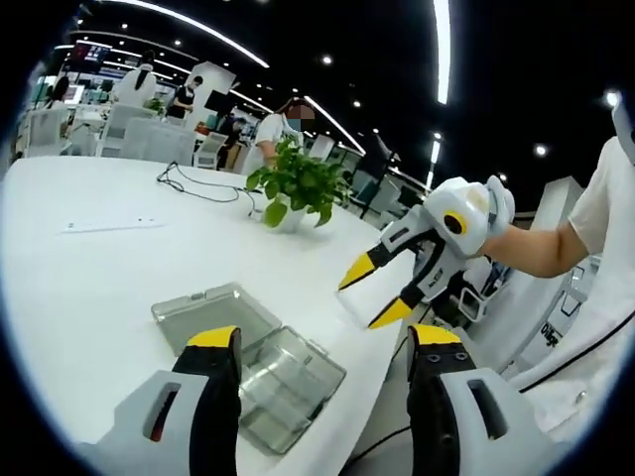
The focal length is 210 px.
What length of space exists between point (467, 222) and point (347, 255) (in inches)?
26.48

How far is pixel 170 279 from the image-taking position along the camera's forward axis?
0.281 metres

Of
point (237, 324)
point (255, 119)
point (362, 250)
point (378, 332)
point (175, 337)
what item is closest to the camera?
point (175, 337)

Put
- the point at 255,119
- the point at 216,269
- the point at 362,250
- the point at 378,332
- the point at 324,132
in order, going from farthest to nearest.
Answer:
the point at 324,132 > the point at 255,119 > the point at 362,250 > the point at 378,332 > the point at 216,269

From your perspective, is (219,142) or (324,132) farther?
(324,132)

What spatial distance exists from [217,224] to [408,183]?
18.081ft

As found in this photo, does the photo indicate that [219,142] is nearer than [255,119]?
Yes

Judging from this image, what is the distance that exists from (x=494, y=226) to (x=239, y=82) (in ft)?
20.016

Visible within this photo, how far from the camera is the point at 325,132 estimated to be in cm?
544.2

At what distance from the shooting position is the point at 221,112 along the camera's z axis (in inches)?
110.89

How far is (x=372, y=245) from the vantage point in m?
1.174

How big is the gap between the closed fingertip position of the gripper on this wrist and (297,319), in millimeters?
273

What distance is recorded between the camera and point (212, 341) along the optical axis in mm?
83

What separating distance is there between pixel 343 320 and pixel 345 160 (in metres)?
5.520

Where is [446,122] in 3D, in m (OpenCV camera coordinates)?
(2.375, -2.176, 3.018)

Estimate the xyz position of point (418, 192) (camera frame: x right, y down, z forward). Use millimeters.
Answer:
(2536, -1159, 5031)

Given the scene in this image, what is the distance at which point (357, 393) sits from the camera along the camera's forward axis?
0.846 ft

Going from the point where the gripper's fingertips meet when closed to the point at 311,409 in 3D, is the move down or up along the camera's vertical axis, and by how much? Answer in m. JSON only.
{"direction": "down", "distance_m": 0.168}

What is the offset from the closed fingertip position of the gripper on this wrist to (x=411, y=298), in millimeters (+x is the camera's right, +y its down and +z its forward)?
(89, 6, 80)

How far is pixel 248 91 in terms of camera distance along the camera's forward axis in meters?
4.365

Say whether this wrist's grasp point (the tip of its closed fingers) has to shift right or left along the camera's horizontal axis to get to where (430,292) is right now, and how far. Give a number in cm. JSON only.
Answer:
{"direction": "right", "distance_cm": 11.0}

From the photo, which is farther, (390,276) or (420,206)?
(390,276)

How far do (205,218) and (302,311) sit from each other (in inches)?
14.83

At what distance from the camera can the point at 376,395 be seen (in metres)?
0.265

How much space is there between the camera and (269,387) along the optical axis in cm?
21.3

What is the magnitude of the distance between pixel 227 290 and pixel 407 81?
3880 mm

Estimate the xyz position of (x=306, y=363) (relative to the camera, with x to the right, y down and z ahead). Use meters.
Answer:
(-0.024, 0.186, 0.266)
